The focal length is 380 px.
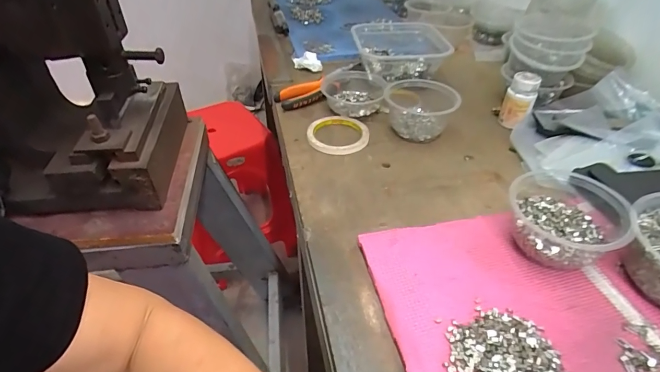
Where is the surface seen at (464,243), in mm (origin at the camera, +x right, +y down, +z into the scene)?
(152, 65, 430)

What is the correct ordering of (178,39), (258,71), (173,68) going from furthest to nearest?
(258,71)
(173,68)
(178,39)

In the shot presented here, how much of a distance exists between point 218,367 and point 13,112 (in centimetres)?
43.0

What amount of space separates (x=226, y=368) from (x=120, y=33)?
44.1cm

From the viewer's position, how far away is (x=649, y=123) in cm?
58.2

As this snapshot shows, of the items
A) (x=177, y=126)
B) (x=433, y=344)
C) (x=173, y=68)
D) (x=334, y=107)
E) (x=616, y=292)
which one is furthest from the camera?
(x=173, y=68)

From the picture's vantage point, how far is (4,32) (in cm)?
40.1

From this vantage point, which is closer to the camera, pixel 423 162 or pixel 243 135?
pixel 423 162

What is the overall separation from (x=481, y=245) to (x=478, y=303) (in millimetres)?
79

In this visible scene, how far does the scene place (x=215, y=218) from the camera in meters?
0.861

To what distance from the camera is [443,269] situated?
404 millimetres

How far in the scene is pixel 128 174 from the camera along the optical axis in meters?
0.484

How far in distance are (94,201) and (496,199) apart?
20.94 inches

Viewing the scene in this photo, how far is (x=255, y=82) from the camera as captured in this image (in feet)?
5.295

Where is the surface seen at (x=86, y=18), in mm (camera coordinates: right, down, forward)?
(-276, -190, 433)

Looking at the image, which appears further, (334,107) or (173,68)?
(173,68)

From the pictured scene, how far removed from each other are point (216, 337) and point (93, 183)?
11.95 inches

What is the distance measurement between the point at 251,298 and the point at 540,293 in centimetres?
97.7

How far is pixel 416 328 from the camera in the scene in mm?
357

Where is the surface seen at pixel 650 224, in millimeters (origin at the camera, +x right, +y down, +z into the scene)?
(326, 39, 388)

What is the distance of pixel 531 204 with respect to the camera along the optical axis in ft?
1.416

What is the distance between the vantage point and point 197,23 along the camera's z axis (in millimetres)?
994

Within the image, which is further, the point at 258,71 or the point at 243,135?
the point at 258,71
